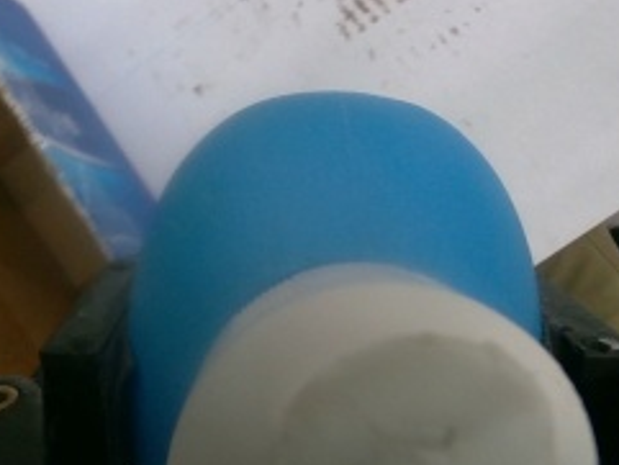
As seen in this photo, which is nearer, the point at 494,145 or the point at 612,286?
the point at 494,145

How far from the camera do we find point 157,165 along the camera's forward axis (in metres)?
0.424

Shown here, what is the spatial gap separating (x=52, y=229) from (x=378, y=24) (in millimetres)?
294

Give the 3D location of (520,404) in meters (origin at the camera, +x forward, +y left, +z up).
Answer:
(0.057, -0.021, -0.017)

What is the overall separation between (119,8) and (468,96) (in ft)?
0.890

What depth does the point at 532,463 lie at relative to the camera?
5.7cm

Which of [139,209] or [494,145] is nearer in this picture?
[139,209]

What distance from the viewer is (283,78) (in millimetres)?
426

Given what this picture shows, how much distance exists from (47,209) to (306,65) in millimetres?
228

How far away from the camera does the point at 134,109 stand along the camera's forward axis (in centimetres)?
42.0

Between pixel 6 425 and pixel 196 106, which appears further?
pixel 196 106

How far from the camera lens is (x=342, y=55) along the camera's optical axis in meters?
0.427

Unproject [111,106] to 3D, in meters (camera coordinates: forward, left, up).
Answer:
(0.418, 0.152, 0.096)

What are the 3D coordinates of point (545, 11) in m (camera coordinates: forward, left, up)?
(0.435, -0.174, 0.163)

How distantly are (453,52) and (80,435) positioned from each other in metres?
0.419

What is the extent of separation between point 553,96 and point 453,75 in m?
0.078

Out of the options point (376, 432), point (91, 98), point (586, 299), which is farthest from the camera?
point (586, 299)

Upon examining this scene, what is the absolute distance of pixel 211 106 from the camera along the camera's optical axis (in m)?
0.424

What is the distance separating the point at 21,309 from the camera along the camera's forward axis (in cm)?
33.7

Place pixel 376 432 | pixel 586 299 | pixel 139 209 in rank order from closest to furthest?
pixel 376 432
pixel 139 209
pixel 586 299

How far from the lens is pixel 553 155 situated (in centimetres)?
44.6

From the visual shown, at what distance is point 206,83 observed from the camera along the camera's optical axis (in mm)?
422

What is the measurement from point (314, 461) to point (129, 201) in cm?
31.8
